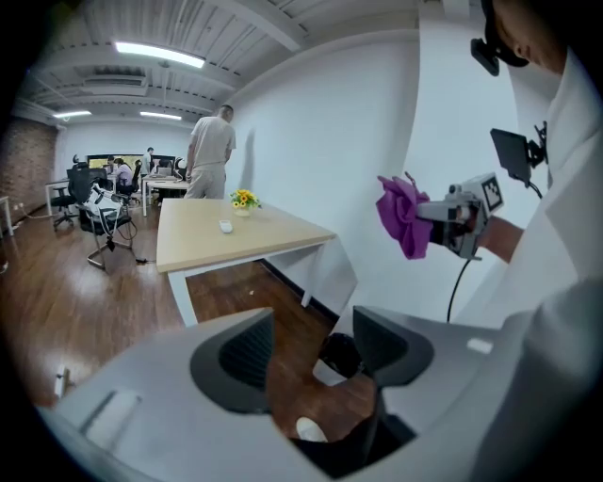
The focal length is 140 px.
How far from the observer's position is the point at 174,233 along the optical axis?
1.482 feet

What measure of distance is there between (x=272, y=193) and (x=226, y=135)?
947 millimetres

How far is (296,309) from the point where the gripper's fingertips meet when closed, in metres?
1.188

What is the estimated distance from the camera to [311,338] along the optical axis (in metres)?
0.922

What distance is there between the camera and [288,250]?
691mm

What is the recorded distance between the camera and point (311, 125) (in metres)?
1.074

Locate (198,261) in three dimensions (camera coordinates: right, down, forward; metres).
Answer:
(-0.322, 0.066, 0.371)

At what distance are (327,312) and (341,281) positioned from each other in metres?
0.333

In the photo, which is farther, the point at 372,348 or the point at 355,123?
the point at 355,123

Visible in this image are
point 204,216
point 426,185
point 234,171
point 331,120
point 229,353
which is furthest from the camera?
point 234,171

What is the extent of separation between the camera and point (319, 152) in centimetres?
105.8

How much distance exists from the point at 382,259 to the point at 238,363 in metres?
0.731

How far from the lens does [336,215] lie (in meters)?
1.027

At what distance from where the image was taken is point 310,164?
1128 millimetres

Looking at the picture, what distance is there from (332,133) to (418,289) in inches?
47.37

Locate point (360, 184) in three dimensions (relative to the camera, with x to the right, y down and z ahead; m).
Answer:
(0.380, -0.377, 0.888)

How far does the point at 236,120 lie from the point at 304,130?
1934 millimetres

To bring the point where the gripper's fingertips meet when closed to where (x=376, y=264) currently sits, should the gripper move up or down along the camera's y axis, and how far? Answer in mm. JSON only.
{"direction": "down", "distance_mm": 72}

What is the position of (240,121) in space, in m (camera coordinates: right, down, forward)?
(-1.096, -2.042, 1.916)

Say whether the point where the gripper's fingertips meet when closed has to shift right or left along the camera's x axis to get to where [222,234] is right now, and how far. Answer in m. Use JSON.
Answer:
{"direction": "left", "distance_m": 0.356}

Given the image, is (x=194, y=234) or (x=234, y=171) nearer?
(x=194, y=234)

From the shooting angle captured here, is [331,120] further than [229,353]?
Yes

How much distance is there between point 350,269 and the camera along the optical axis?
3.265ft

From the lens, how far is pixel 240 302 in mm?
1075

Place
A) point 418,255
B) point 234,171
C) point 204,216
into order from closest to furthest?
1. point 418,255
2. point 204,216
3. point 234,171

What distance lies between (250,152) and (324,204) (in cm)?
148.4

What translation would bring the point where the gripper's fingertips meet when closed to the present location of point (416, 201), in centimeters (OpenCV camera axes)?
(16.7, -11.2, 7.3)
